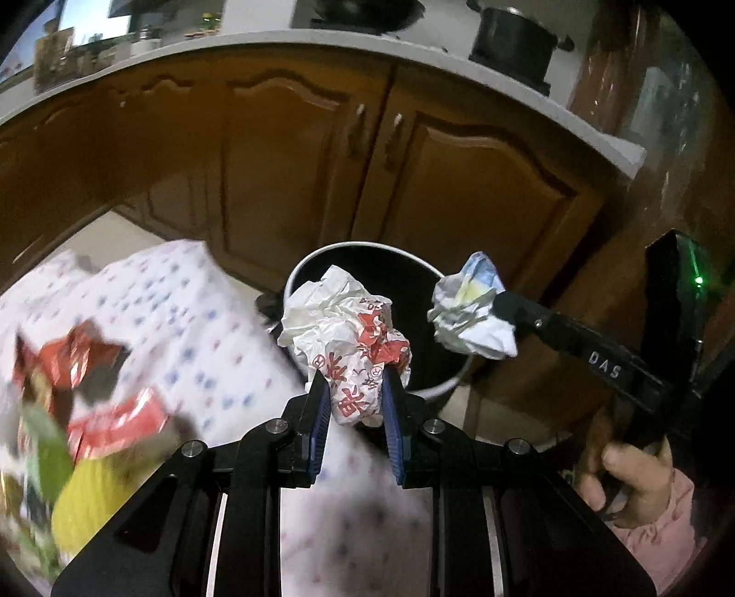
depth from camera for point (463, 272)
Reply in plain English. Roughly 19.9 centimeters.
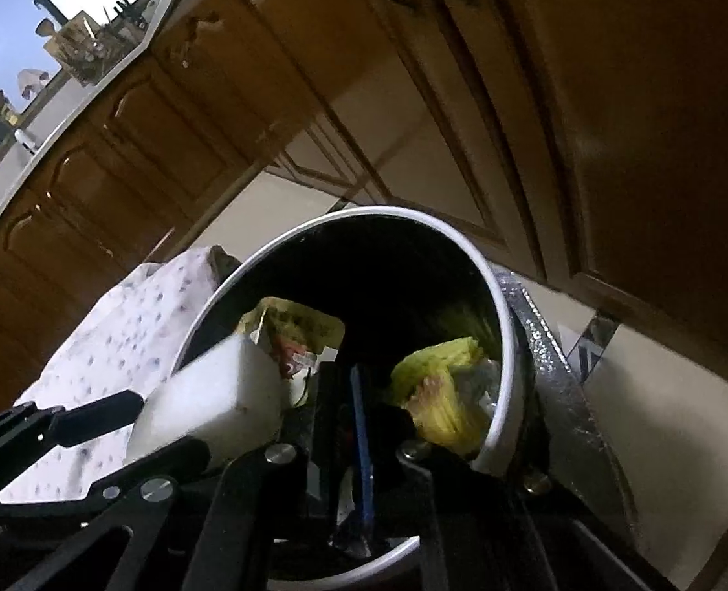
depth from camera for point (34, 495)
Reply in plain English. Roughly 30.1 centimeters.
